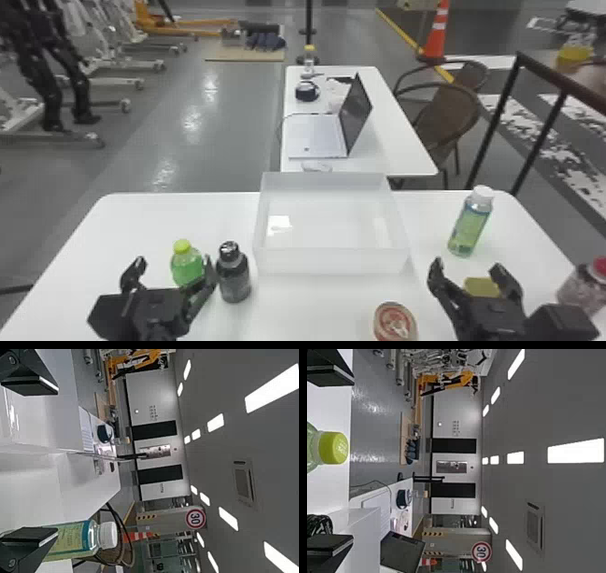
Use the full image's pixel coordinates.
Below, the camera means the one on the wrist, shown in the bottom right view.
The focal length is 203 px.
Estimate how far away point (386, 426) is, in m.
2.720
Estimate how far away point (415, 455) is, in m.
3.455
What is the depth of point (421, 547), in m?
1.026
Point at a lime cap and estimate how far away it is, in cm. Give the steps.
Location: (334, 447)
Edge pixels: (333, 431), (333, 464)
Size in pixels = 464 − 431 = 33 px
Real size ≈ 2.9 cm
Distance from the camera = focal length × real size / size in pixels = 203 × 2.9 / 33 = 17.8 cm
